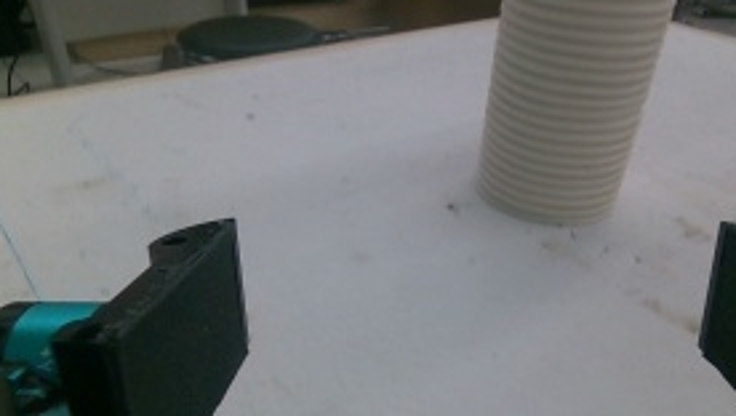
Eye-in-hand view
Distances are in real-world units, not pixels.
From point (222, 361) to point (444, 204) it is 20 cm.
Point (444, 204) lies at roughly 28 cm from the camera.
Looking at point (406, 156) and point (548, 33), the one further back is point (406, 156).
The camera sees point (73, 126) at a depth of 34 cm.
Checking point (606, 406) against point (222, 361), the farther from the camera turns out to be point (606, 406).
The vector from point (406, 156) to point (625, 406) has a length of 19 cm.
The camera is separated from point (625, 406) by 17 cm.
